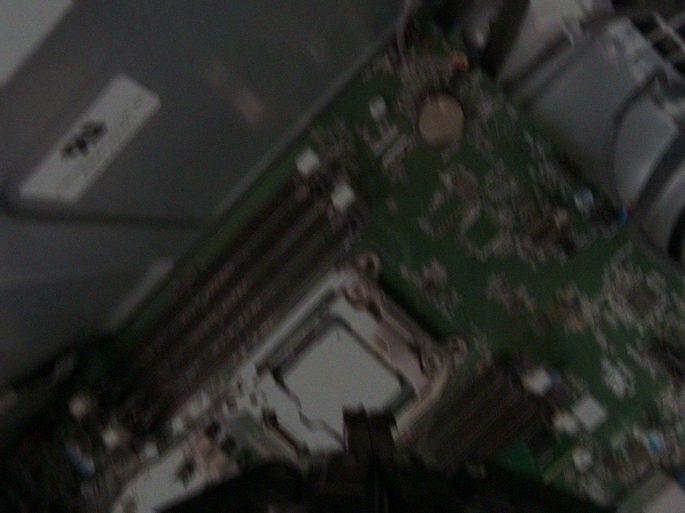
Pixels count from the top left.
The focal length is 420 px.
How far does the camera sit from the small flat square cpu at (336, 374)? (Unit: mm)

191

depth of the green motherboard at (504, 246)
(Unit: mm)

193

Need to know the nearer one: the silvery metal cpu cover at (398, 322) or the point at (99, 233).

point at (99, 233)

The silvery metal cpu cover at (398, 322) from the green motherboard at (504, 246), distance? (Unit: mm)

60

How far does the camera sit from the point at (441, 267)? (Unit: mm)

194

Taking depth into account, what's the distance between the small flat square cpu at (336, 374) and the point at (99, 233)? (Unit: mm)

115

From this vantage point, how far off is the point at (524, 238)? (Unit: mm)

184

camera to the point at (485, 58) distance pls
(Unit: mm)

196

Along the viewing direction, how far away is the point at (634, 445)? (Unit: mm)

196

